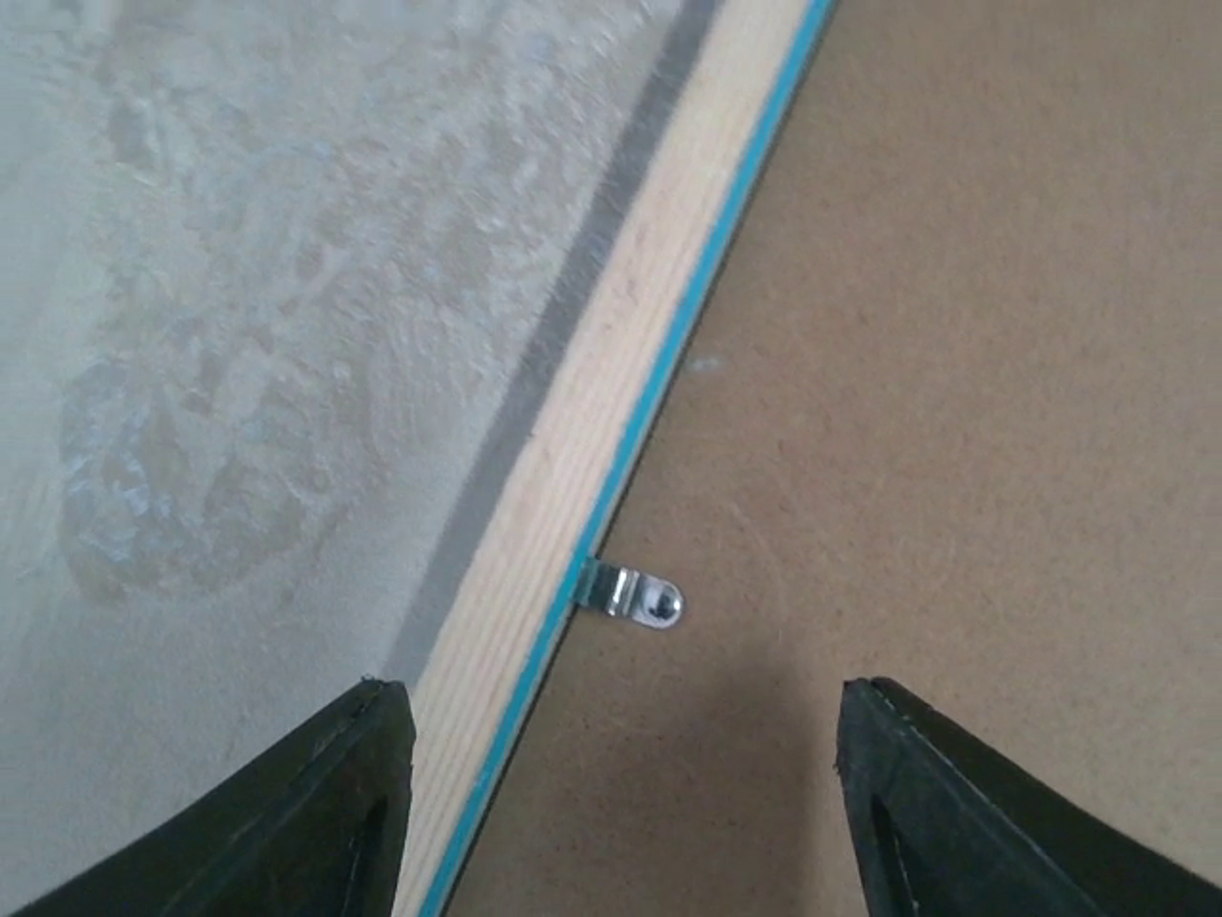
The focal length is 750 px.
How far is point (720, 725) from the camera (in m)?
0.118
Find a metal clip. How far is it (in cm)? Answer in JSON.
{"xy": [640, 598], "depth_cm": 12.4}
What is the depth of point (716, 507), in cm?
12.5
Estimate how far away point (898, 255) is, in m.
0.126
